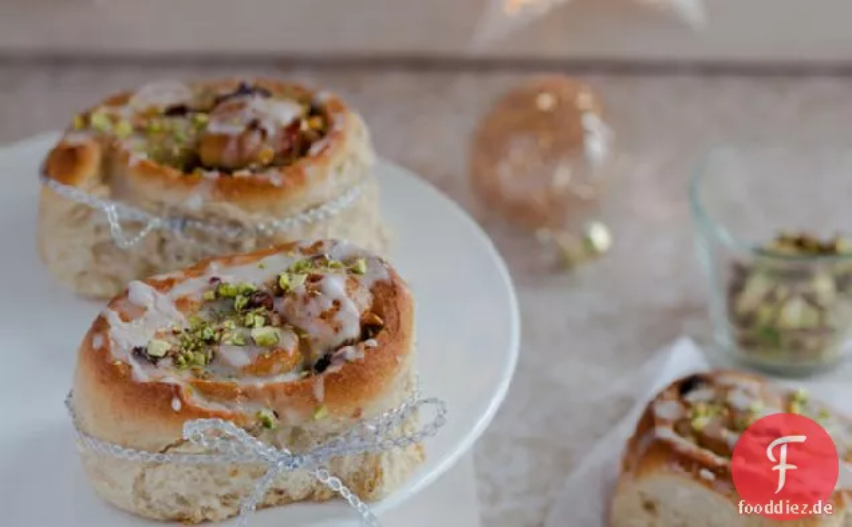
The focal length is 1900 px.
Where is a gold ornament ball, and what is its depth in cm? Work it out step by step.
Position in the image: (536, 153)
Edge pixels: (520, 223), (556, 75)
Size in pixels = √((556 − 520)² + (223 − 75)²) = 152 px
Actual size ≈ 5.6 cm
Distance = focal length × actual size ÷ size in pixels = 1900 × 5.6 ÷ 152 = 70.0 cm
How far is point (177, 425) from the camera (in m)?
0.450
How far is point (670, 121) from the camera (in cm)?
77.0
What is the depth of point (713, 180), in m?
0.682
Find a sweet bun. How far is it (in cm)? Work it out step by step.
Position in the image: (247, 376)
Edge pixels: (78, 427), (413, 325)
Size in pixels = √((413 − 78)² + (427 − 325)²) = 350 px
Actual size ≈ 8.6 cm
Distance = focal length × actual size ÷ size in pixels = 1900 × 8.6 ÷ 350 = 46.7 cm
